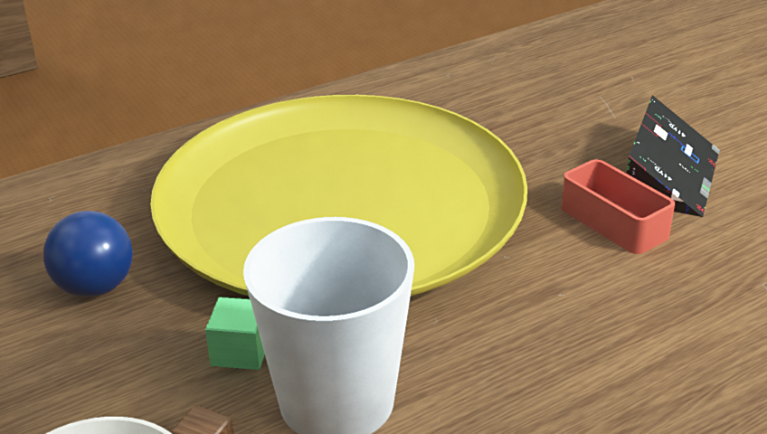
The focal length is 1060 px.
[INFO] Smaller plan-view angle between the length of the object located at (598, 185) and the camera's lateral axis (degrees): 53 degrees
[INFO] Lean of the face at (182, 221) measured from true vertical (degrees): 70 degrees
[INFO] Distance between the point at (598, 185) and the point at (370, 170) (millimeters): 173 mm
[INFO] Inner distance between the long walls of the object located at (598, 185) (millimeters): 33 mm
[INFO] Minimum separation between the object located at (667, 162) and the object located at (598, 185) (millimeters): 5 mm
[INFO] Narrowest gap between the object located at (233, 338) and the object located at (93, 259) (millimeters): 76 mm
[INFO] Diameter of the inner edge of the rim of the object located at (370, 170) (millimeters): 267 mm
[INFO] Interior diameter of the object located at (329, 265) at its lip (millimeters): 84 mm
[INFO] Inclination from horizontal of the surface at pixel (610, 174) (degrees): 89 degrees
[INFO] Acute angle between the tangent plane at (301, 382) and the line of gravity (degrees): 7 degrees
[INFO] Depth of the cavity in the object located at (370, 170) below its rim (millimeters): 18 mm
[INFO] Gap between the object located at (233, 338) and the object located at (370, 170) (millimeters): 13 mm
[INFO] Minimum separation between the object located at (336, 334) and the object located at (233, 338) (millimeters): 18 mm
